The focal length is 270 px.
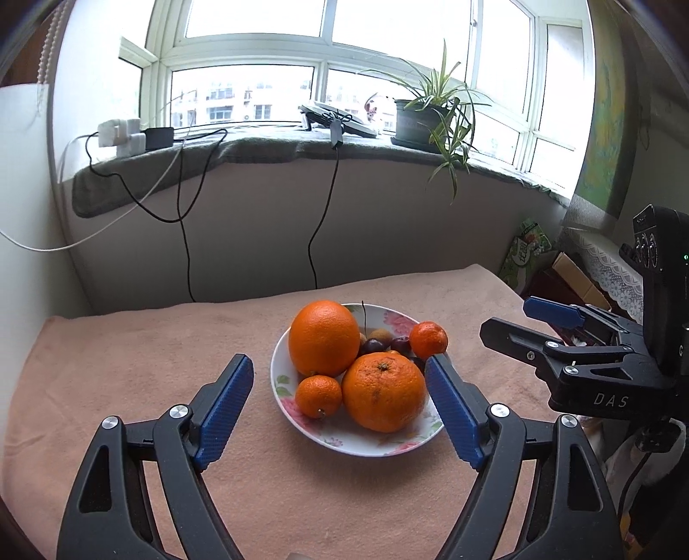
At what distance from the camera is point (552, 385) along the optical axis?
83 millimetres

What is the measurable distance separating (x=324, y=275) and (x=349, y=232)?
0.332 ft

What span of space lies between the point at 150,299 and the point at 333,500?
0.466 meters

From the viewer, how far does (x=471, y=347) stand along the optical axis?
0.308m

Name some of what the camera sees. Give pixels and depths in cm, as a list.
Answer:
- potted plant (422, 119): 45.9 cm
- white floral bowl (358, 444): 18.0 cm

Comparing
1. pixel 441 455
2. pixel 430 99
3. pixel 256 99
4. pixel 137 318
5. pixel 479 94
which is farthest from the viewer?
pixel 479 94

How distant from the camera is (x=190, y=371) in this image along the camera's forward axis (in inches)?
9.26

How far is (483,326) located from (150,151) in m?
0.520

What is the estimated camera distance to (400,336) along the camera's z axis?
0.953 feet

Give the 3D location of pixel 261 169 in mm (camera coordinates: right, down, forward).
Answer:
(-124, -185, 380)

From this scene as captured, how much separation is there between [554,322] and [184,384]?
0.349 metres

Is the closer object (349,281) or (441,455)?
(441,455)

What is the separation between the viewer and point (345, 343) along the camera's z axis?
21.7cm

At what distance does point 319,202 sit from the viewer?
0.446 metres

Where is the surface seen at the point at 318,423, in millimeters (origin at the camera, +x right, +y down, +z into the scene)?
(-17, 111, 195)

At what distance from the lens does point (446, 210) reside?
565 millimetres

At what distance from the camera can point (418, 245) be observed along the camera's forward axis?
1.935ft

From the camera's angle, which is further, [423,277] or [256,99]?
[256,99]
